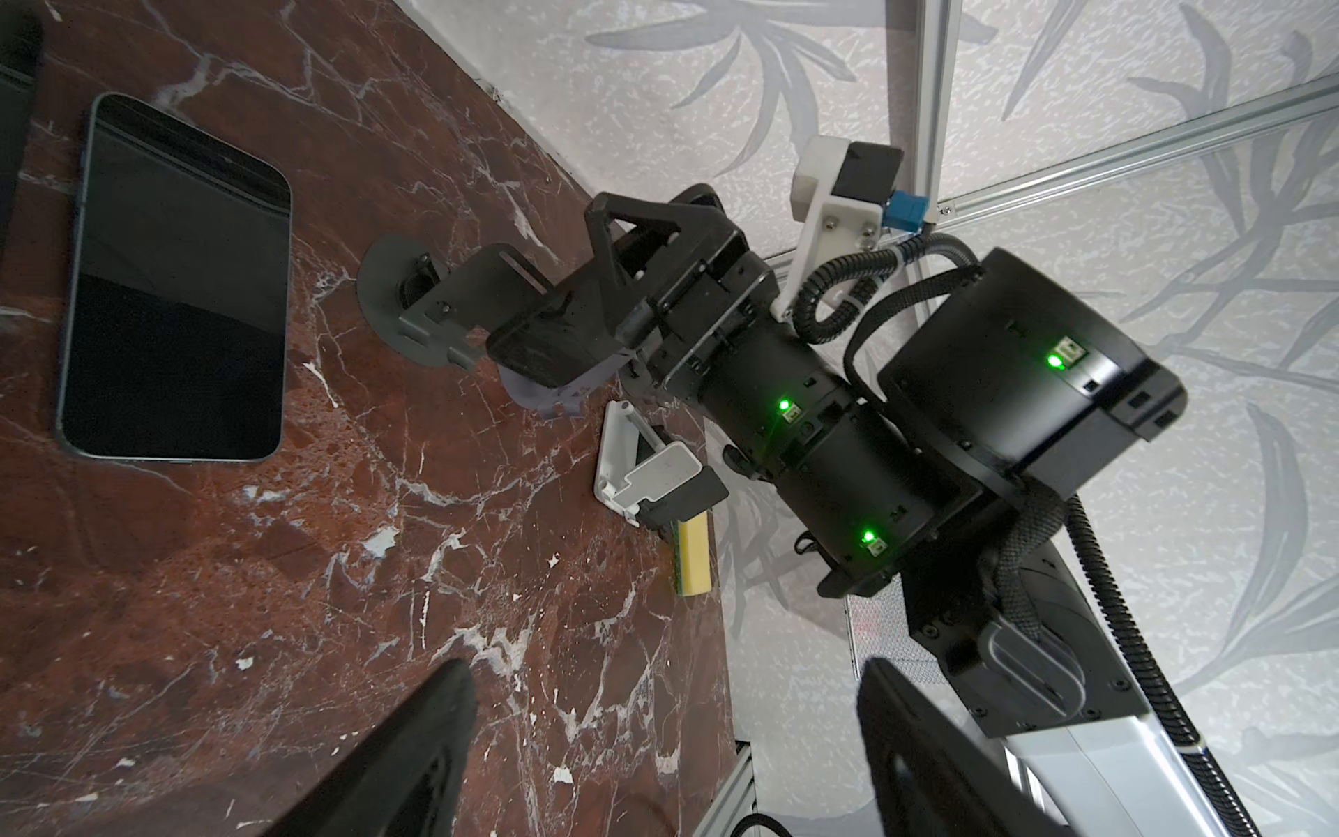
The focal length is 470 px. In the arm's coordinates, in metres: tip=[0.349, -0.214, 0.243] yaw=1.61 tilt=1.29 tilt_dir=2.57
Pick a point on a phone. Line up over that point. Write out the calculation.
Phone: pixel (178, 283)
Spot straight below the gripper: (137, 676)
Error right in the picture: about -0.041 m, after correcting for the viewing angle (in raw pixels, the point is right of the landing spot)
Error up in the picture: about 0.150 m
Picture right, in the arm's axes = (cos(yaw), sin(yaw)) = (cos(1.61), sin(1.61)) = (-0.039, 0.999)
Picture up, in the arm's axes = (-sin(yaw), cos(yaw)) = (-0.999, -0.039)
Move = error right * picture right + error up * picture up = -0.041 * (-0.039, 0.999) + 0.150 * (-0.999, -0.039) = (-0.148, -0.047) m
New position = tip + move = (0.349, -0.214) + (-0.148, -0.047) = (0.201, -0.261) m
Length of the move = sqrt((-0.148)^2 + (-0.047)^2) = 0.155 m
Already lined up (within 0.02 m)? 0.155 >= 0.02, so no
